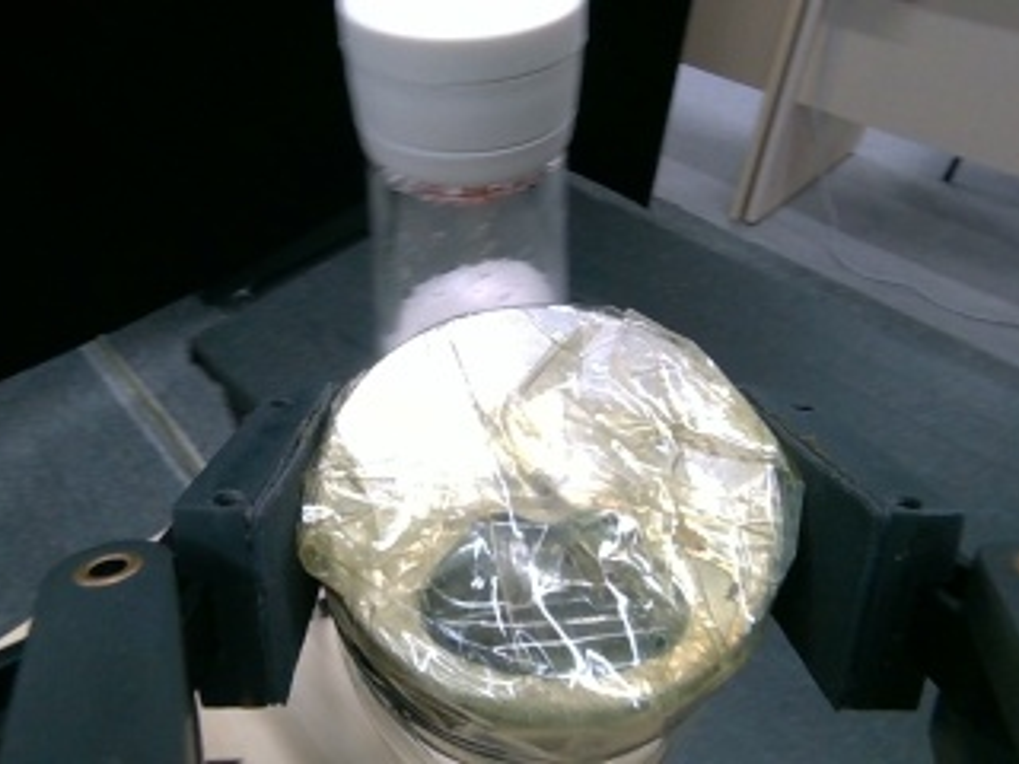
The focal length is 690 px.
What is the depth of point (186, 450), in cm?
131.5
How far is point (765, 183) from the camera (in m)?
1.719
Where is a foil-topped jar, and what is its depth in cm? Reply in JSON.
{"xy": [552, 498], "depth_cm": 7.5}
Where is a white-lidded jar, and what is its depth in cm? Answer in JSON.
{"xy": [463, 68], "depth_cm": 14.7}
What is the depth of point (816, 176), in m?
1.906
